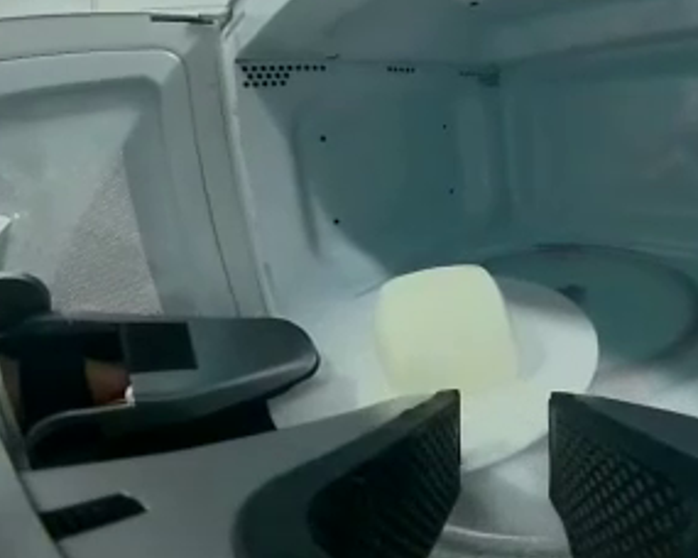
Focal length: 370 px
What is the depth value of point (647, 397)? Approx. 11.2 cm
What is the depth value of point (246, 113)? Approx. 22.9 cm
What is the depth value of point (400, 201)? Approx. 32.0 cm
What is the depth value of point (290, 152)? Approx. 24.9 cm
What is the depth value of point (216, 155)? Approx. 23.1 cm
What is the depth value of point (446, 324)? Approx. 13.9 cm
